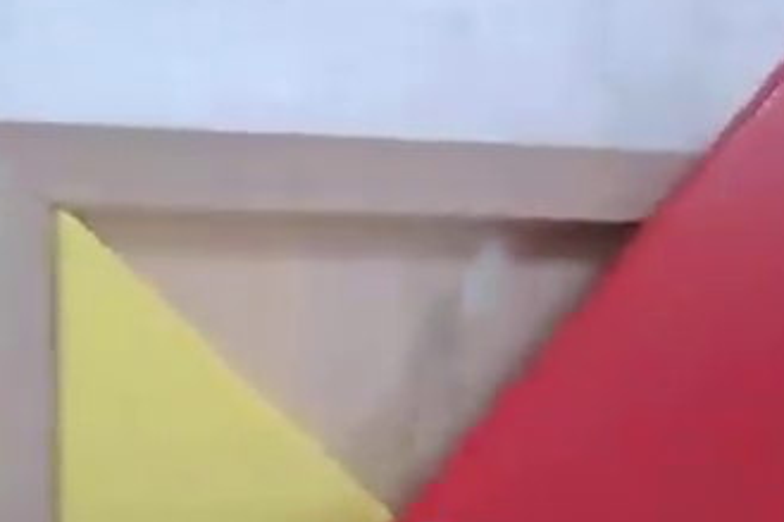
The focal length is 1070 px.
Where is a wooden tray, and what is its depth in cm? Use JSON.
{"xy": [3, 485], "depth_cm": 12.8}
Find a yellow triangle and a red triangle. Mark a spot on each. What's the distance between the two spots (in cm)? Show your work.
Yellow triangle: at (182, 508), depth ≈ 13.1 cm
Red triangle: at (694, 389), depth ≈ 13.9 cm
Gap in the image plane ≈ 6.5 cm
Depth gap = 13.9 − 13.1 = 0.8 cm
Distance = √(gap in the image plane² + depth gap²) = √(6.5² + 0.8²) = 6.5 cm
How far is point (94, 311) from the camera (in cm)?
12.9
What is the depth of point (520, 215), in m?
0.143
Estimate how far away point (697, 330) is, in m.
0.140
